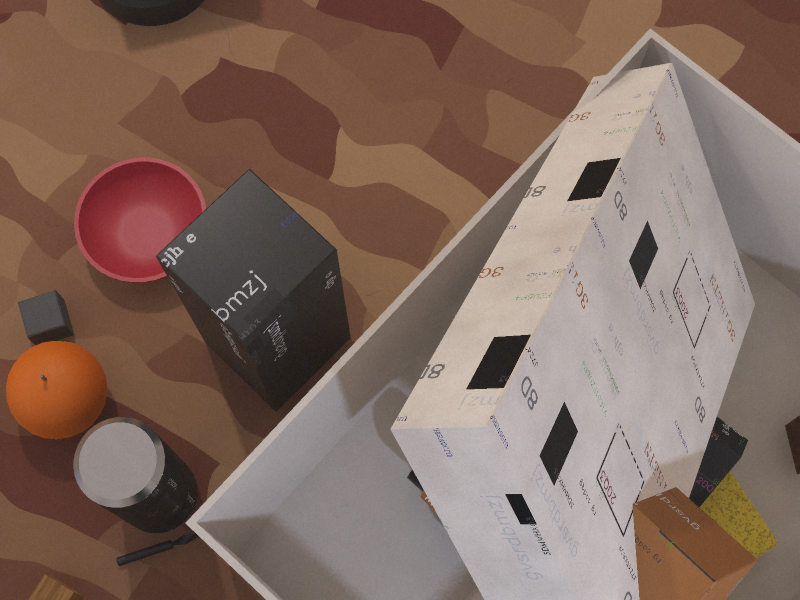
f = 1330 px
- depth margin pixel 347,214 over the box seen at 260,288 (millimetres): 218
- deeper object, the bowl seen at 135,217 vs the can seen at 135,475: bowl
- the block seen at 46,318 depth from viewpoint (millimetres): 901
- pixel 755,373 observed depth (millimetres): 912
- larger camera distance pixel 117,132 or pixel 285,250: pixel 117,132
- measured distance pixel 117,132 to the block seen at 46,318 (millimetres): 155
